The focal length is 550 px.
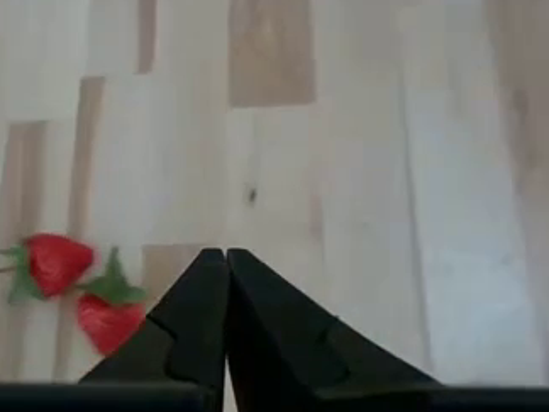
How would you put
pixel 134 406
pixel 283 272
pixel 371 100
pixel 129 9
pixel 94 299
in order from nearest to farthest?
pixel 134 406 → pixel 94 299 → pixel 283 272 → pixel 371 100 → pixel 129 9

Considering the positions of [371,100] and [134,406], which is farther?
[371,100]

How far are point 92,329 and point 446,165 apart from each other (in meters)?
0.18

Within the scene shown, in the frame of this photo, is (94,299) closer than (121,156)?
Yes

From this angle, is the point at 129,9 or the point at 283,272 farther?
the point at 129,9

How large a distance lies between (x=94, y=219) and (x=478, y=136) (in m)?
0.20

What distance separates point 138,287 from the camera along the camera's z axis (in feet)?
0.83

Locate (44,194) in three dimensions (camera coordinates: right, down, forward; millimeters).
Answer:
(-127, -6, 289)

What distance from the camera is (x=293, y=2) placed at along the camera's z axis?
0.31 metres

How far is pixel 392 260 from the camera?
27.3cm

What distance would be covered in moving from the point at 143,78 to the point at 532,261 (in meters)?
0.21

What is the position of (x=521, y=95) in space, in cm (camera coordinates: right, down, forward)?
(11.8, -5.4, 29.2)

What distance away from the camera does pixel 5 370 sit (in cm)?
26.4

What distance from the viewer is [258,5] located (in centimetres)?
31.4

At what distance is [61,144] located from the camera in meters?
0.30

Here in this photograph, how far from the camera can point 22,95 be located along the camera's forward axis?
307mm

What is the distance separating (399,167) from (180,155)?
0.11m

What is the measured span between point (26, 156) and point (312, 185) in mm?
160

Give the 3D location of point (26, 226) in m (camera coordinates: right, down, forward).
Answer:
(-0.135, 0.012, 0.285)

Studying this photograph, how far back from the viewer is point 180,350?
0.215 ft

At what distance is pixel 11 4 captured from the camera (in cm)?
32.6

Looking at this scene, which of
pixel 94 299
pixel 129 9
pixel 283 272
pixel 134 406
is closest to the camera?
pixel 134 406

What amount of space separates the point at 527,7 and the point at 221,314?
289 millimetres
